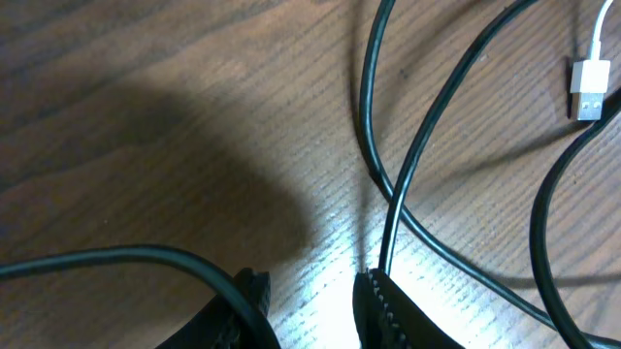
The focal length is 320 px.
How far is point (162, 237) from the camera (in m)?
0.11
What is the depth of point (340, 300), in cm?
12.3
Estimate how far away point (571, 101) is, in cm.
14.5
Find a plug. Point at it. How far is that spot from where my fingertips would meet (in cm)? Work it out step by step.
Where the fingertips would meet: at (309, 286), depth ≈ 9.5 cm
Plug: at (592, 69), depth ≈ 14.2 cm
Ahead = object depth - fingertip depth = 14.2 - 9.5 = 4.7 cm
Right of the fingertips ≈ 12.9 cm
Down from the fingertips ≈ -8.2 cm
Straight-line distance = √(ahead² + right² + down²) = √(4.7² + 12.9² + (-8.2)²) = 16.0 cm
